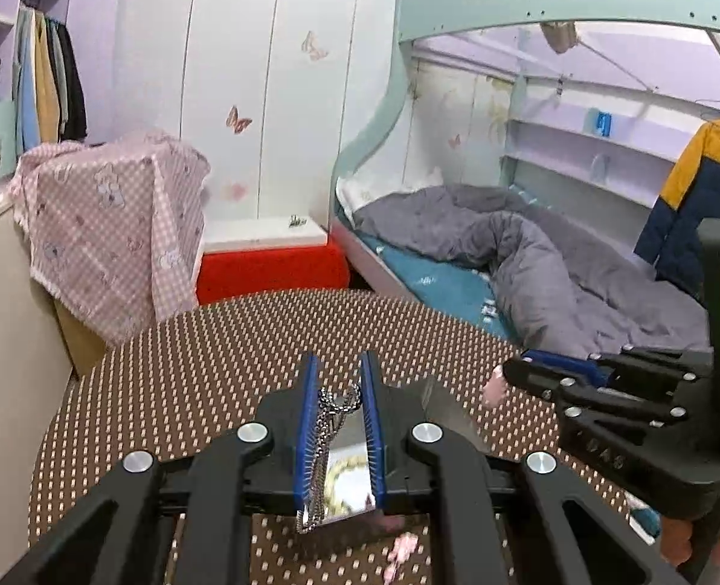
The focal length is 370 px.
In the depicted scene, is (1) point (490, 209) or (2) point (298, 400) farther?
(1) point (490, 209)

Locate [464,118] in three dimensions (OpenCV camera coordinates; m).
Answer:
(0.613, -0.981, 1.913)

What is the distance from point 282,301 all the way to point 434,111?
1732 millimetres

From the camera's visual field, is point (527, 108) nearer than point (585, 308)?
No

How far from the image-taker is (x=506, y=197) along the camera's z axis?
1716mm

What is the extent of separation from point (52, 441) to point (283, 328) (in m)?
0.304

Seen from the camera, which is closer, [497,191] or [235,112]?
[235,112]

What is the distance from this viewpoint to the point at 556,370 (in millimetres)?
183

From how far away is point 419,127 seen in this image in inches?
72.71

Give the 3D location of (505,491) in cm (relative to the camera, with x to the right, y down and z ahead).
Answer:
(3.1, 4.2, 6.6)

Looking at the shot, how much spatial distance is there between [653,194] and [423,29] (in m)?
1.286

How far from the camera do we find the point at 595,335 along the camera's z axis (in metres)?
0.842

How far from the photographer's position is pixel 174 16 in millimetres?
1147

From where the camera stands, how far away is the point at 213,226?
5.260ft

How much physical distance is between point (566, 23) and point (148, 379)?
4.473ft

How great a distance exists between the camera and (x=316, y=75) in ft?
5.051

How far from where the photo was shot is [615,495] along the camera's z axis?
0.777 ft

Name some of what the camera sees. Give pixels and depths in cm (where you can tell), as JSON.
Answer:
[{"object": "box", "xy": [350, 470], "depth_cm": 28.5}, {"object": "silver chain necklace", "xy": [322, 440]}, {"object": "pink charm", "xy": [401, 552], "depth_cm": 21.8}]
